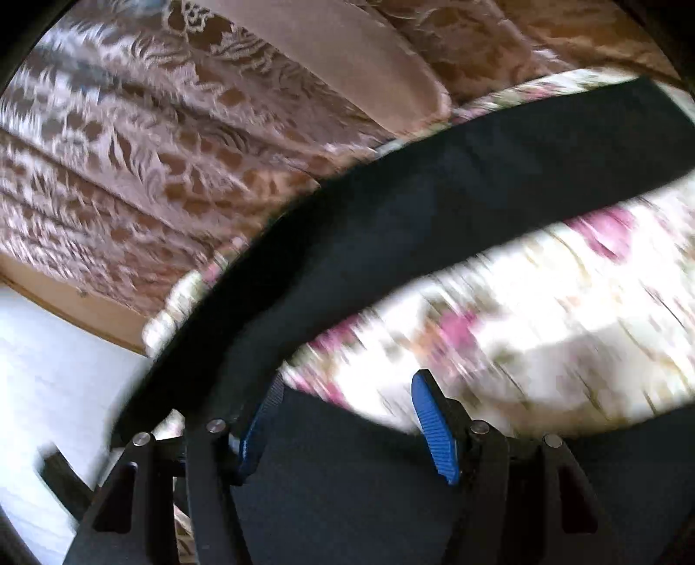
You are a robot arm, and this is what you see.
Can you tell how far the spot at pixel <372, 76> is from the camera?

About 8.7 inches

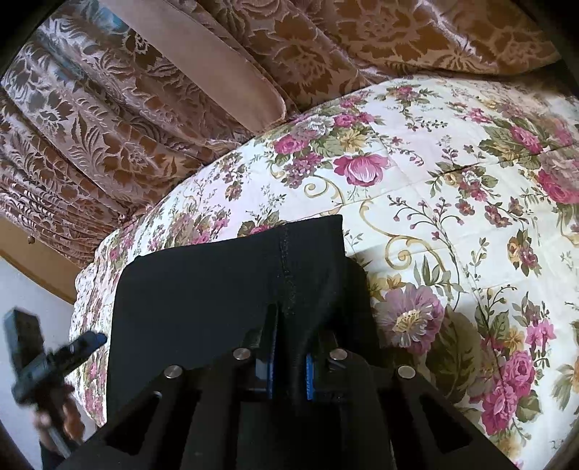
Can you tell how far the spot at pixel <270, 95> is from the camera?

About 12.6 inches

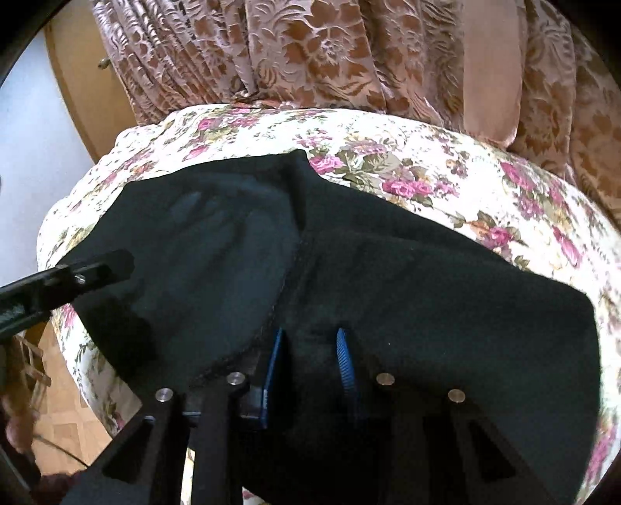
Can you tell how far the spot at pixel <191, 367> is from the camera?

About 5.0 inches

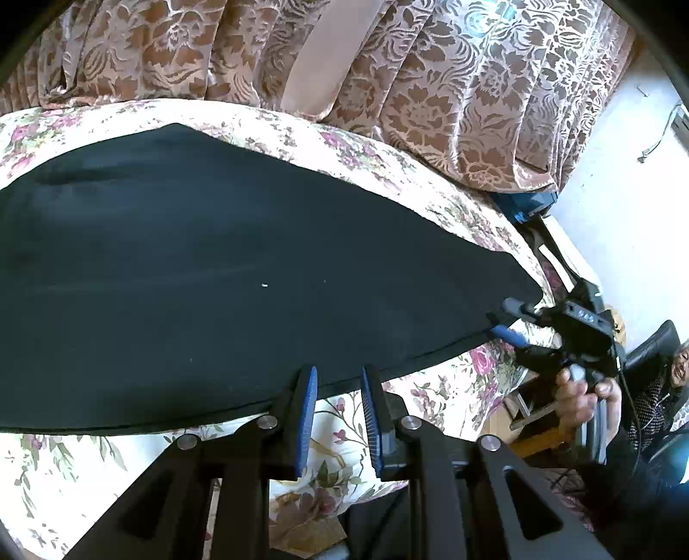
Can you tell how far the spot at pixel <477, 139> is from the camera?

About 20.9 inches

